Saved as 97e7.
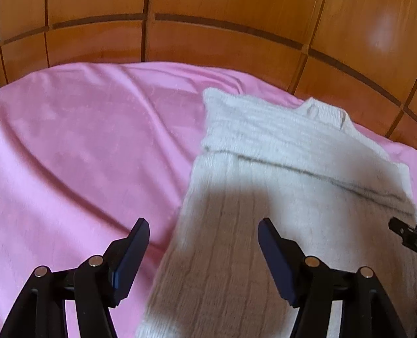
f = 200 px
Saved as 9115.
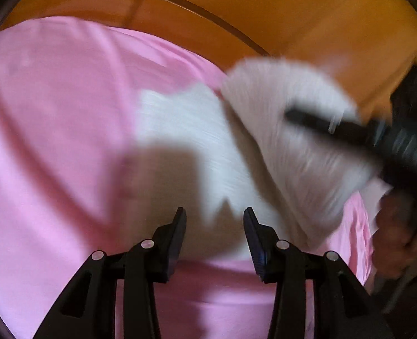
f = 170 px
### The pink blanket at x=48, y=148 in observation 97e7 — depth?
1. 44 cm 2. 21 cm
2

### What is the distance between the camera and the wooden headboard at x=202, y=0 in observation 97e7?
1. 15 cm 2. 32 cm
2

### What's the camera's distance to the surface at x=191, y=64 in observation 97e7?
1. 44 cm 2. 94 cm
1

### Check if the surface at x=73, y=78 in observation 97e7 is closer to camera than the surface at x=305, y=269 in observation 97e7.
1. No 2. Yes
1

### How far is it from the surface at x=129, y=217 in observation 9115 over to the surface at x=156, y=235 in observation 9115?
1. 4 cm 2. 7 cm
1

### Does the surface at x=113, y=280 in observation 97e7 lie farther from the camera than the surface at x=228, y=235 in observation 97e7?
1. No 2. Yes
1

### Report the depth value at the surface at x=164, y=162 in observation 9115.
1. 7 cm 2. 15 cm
2

